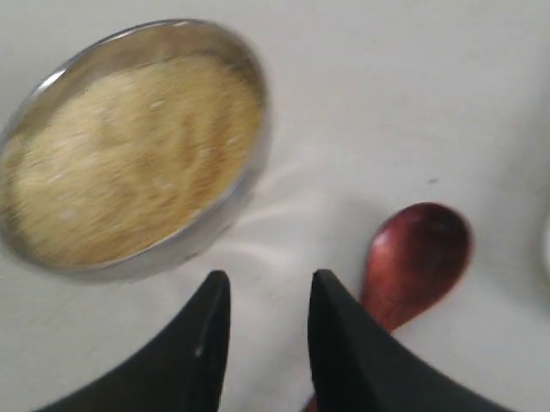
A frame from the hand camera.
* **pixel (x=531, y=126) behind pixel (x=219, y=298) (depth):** 5.4 inches
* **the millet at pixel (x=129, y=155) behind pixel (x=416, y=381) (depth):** 6.3 inches
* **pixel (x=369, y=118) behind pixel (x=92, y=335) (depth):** 1.5 inches
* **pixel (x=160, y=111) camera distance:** 9.4 inches
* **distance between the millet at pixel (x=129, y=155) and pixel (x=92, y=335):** 3.7 inches
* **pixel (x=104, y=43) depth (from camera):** 9.3 inches
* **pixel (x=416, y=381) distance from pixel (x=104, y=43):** 9.2 inches
